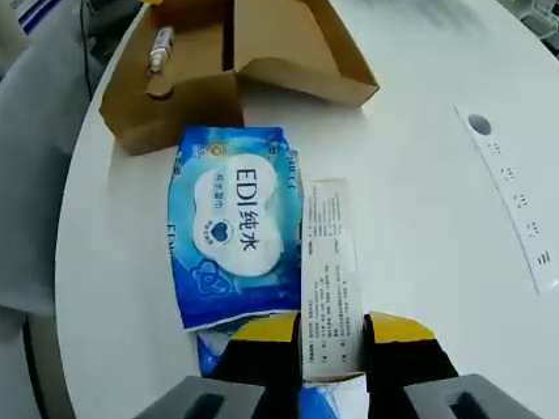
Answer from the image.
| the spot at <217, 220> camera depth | 0.224 m |
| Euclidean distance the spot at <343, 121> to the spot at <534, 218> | 0.284 m |
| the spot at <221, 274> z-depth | 0.206 m |
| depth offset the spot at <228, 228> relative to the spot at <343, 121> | -0.090 m |
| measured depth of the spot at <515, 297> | 0.208 m |
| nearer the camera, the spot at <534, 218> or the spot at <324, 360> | the spot at <324, 360> |
